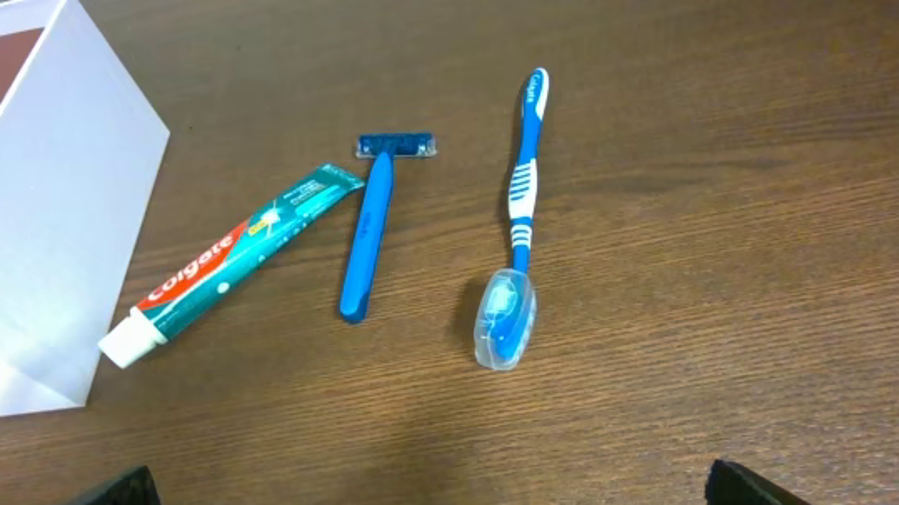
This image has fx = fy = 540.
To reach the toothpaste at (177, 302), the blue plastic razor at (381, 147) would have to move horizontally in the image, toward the left.
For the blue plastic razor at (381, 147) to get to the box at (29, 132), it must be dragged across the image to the left.
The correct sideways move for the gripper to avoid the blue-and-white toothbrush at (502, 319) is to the left.
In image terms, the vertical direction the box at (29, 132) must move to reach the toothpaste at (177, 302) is down.
